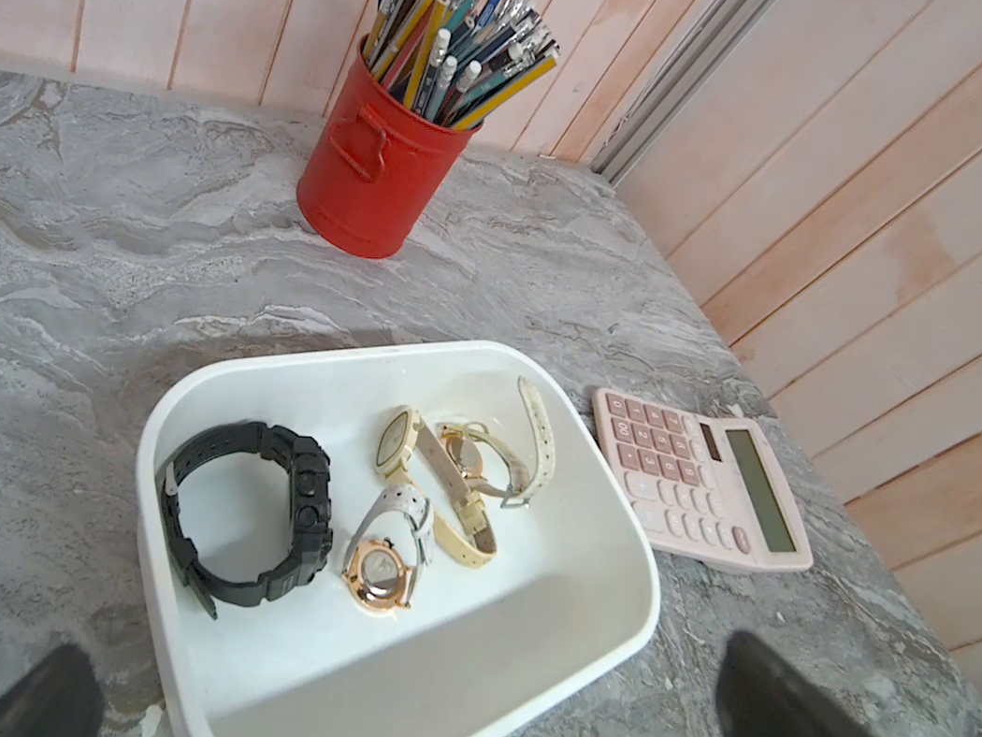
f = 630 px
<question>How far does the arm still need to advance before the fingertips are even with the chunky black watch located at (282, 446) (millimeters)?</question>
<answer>around 171 mm</answer>
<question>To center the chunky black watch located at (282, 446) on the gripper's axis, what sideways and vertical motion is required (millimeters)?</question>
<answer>left by 58 mm, down by 97 mm</answer>
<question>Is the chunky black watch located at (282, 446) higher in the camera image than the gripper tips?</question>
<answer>yes</answer>
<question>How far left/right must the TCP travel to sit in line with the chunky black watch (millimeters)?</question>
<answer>left by 58 mm</answer>
